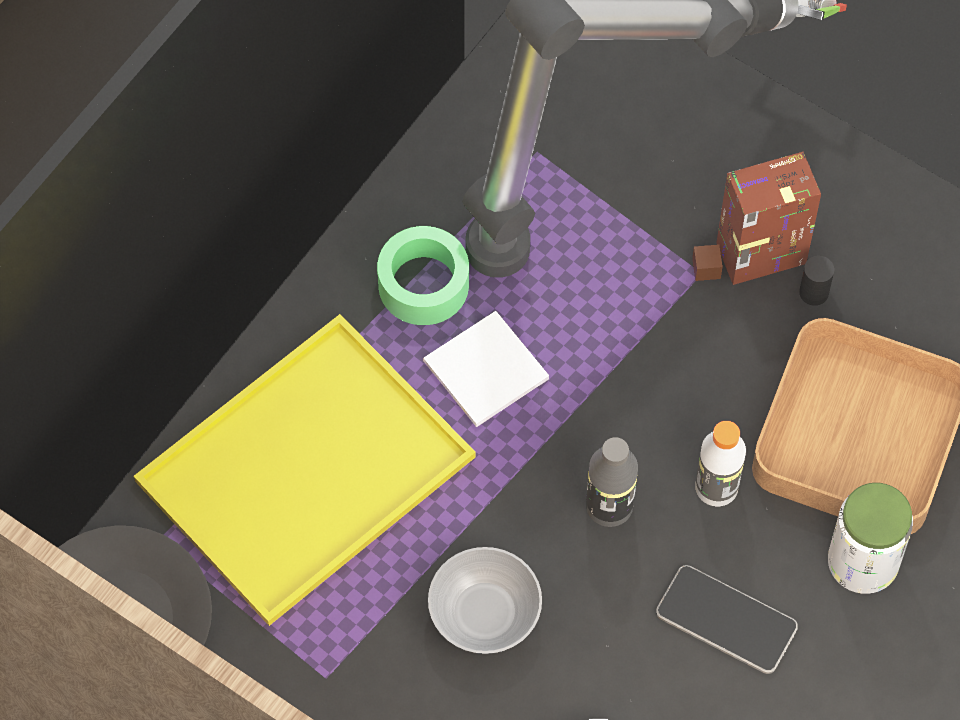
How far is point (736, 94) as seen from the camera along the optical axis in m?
3.875

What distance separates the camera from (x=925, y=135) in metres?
4.579

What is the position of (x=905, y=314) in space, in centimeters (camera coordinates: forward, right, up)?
(374.1, 51.4, 5.5)

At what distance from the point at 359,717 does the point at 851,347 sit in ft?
2.452

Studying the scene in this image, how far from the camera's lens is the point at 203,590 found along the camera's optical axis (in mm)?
3555

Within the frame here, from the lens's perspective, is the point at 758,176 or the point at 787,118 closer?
the point at 758,176

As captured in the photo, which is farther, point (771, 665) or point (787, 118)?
point (787, 118)

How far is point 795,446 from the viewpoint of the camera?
3.660 metres

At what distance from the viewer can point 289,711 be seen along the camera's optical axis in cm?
289.0

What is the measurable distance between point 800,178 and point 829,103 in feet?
3.302

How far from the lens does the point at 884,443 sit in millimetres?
3662

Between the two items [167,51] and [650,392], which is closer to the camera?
[167,51]

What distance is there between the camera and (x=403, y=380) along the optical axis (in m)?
3.682

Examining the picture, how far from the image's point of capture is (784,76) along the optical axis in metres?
4.622

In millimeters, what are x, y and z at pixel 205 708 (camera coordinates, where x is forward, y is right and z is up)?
(3016, -267, -339)

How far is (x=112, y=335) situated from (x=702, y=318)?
2.359 feet

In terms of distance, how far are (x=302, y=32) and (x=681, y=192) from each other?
0.505m

